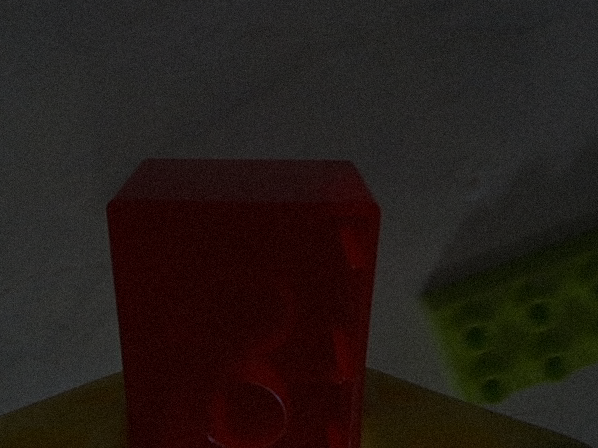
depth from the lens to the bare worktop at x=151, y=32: 11.7 centimeters
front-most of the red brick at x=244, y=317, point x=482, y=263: The red brick at x=244, y=317
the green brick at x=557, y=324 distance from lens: 14.1 centimeters
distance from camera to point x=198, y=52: 11.9 centimeters
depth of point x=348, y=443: 7.6 centimeters
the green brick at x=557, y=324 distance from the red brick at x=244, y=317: 10.4 centimeters
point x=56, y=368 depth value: 14.0 centimeters
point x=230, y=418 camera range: 7.2 centimeters
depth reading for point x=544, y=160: 13.9 centimeters
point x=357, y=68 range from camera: 12.5 centimeters
